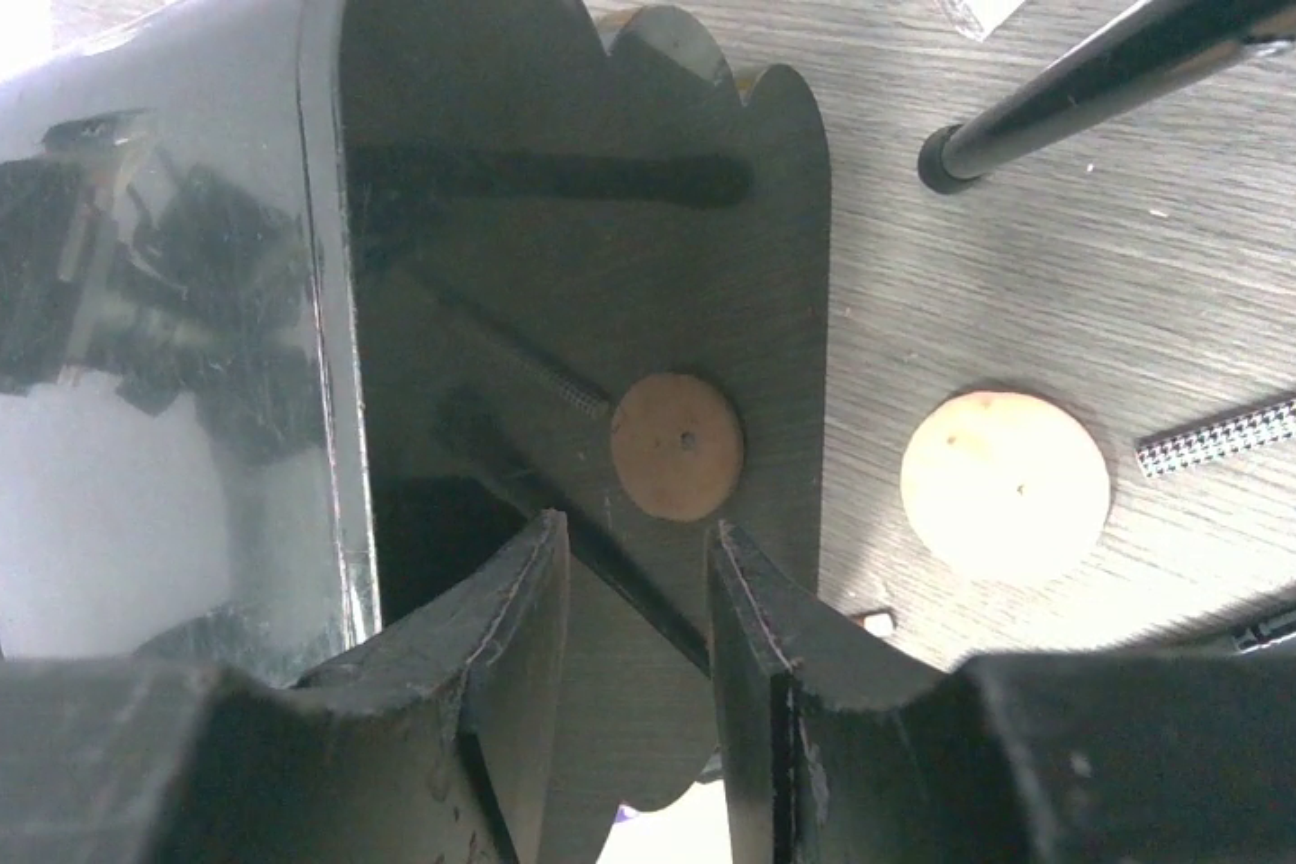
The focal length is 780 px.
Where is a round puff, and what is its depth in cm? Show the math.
Location: (1003, 488)
Opposite edges: (987, 577), (1023, 394)
Size in pixels = √((1023 − 987)² + (577 − 394)²) = 187 px
Actual size ≈ 5.8 cm
Depth = focal length × actual size / size in pixels = 780 × 5.8 / 187 = 24.2 cm
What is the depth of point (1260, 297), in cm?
20.0
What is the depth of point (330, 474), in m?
0.118
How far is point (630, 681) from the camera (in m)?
0.171
